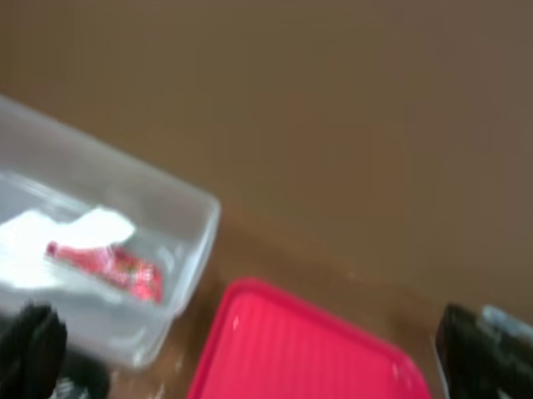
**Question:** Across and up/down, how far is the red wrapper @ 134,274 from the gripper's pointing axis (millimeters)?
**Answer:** Left: 134 millimeters / down: 216 millimeters.

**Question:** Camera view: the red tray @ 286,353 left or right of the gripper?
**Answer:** Right.

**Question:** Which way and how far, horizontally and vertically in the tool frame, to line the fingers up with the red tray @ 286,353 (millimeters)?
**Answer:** Right: 44 millimeters / down: 317 millimeters.

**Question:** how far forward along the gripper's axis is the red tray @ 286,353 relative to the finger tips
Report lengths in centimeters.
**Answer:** Around 26.3 centimeters.

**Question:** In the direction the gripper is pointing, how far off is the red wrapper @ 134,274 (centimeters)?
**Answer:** Around 28.6 centimeters.

